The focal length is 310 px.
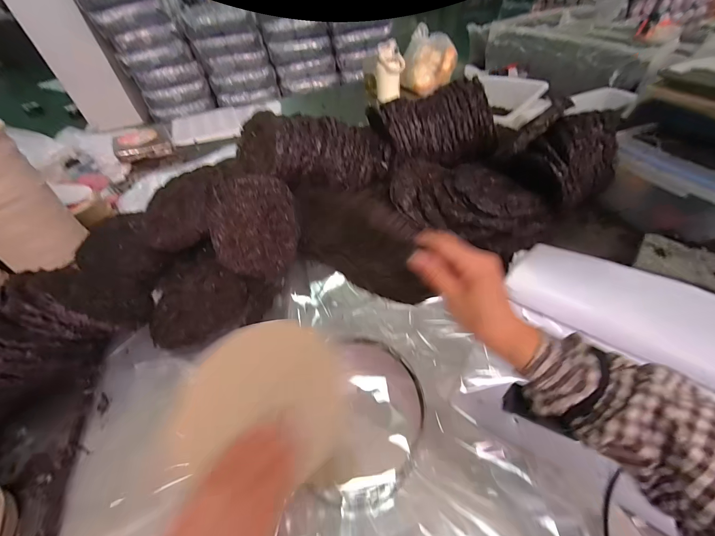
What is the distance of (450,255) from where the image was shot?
0.305 metres

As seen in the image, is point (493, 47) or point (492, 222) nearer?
point (492, 222)

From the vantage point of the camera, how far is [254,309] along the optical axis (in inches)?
23.51

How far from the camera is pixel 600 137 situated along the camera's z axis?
666 mm

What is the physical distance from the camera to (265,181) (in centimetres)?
65.8

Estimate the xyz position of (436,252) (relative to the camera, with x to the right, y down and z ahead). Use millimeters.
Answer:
(79, -16, 309)

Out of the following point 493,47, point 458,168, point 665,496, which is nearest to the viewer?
point 665,496

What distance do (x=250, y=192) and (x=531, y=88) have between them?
3.565ft

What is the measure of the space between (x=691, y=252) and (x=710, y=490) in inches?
23.13

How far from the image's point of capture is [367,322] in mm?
559

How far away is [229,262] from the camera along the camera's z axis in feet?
2.182

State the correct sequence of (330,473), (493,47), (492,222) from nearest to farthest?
1. (330,473)
2. (492,222)
3. (493,47)

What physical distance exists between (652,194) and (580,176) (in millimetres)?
138

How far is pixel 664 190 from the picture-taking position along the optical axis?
0.625 metres

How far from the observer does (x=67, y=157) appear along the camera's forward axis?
1.017 metres

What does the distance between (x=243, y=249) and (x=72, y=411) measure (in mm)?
389

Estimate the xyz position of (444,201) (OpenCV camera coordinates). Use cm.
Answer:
(19.2, -14.7, 68.5)

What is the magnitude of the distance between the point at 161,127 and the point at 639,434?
1666 mm

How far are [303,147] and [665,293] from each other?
75.3 cm

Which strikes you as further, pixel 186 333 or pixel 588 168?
pixel 588 168

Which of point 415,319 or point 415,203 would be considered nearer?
point 415,319

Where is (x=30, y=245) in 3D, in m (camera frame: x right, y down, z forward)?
(-0.681, -0.048, 0.652)

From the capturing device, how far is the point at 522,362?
11.26 inches
